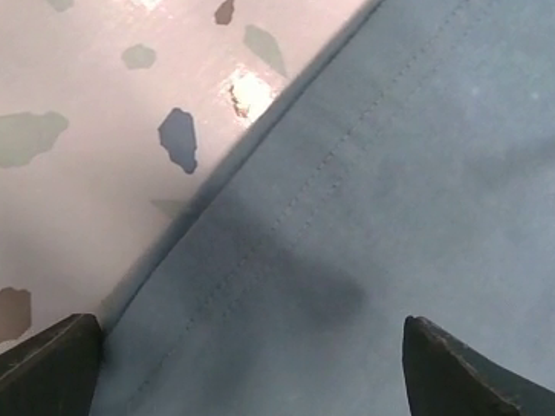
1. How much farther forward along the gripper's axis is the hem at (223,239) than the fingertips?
2.1 centimeters
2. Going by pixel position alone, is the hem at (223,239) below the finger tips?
No
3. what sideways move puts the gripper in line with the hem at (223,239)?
Left 0.7 centimeters
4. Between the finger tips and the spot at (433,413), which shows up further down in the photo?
The spot at (433,413)
